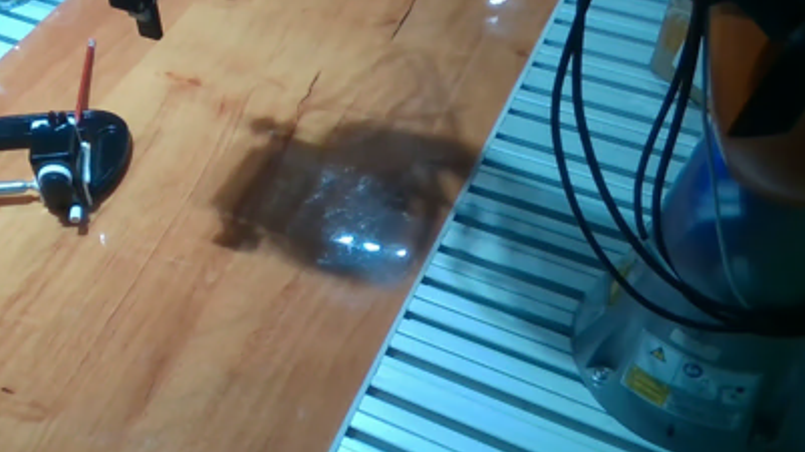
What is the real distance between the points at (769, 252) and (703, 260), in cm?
4.3
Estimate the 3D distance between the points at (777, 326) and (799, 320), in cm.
1.5
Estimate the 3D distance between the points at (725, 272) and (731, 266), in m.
0.006
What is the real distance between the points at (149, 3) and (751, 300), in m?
0.52
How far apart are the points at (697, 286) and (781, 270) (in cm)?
5.6
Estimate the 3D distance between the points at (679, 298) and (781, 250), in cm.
7.8
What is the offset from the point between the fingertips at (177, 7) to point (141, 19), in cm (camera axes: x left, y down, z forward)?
2.4, 2.1, -5.2
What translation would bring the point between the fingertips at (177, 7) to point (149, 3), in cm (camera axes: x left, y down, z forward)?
1.5, 1.1, -6.8
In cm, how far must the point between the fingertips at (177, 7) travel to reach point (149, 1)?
7.1
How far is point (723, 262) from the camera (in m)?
0.66
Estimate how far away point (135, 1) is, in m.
0.75
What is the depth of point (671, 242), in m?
0.69
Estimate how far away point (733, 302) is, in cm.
66.2
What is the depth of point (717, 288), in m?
0.67
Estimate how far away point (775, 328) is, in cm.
66.5
